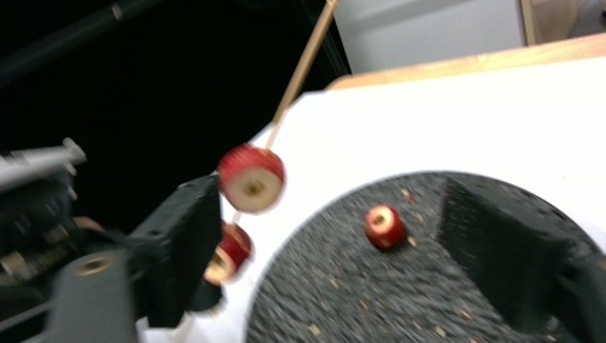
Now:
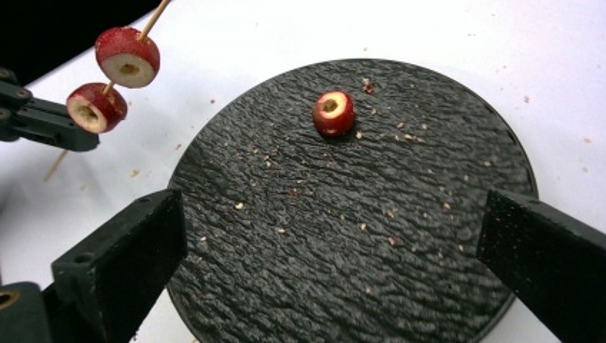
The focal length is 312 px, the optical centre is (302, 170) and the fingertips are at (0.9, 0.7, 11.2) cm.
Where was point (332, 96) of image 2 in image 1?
[378, 211]
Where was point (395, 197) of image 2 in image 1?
[464, 295]
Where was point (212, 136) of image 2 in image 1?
[279, 266]
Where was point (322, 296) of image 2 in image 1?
out of view
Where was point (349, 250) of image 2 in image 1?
out of view
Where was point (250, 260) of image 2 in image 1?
out of view
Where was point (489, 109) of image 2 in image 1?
[527, 194]
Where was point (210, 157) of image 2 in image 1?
[281, 286]
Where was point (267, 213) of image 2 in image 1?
[342, 332]
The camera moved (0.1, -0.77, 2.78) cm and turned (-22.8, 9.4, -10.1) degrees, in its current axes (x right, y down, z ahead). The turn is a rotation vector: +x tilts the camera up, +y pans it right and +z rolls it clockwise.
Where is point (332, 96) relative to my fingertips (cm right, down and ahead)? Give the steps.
In image 1: (378, 211)
Lens distortion: small
With the camera's turn undone = (378, 211) rotated by (22.8, -9.4, 10.1) degrees = (329, 94)
Shift in x = 329 − 332 = -3 px, too small to triangulate
Depth ≈ 20.7 cm
Right of the camera = (x − centre x) × depth ÷ focal length = (332 − 302) × 20.7 ÷ 312 = 2.0 cm
Down from the camera = (y − centre y) × depth ÷ focal length = (96 − 170) × 20.7 ÷ 312 = -4.9 cm
From the fingertips = (right, down, depth) − fingertips = (2.0, -4.9, 20.7) − (0.9, 0.7, 11.2) = (1.1, -5.6, 9.5) cm
Between the fingers? no
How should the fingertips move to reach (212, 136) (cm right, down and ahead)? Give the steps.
In image 1: (279, 266)
Lens distortion: small, but the parallax is too slight for a reliable depth
Depth ≈ 22.7 cm
Right of the camera = (x − centre x) × depth ÷ focal length = (212 − 302) × 22.7 ÷ 312 = -6.5 cm
Down from the camera = (y − centre y) × depth ÷ focal length = (136 − 170) × 22.7 ÷ 312 = -2.5 cm
From the fingertips = (right, down, depth) − fingertips = (-6.5, -2.5, 22.7) − (0.9, 0.7, 11.2) = (-7.4, -3.2, 11.5) cm
Between the fingers? no
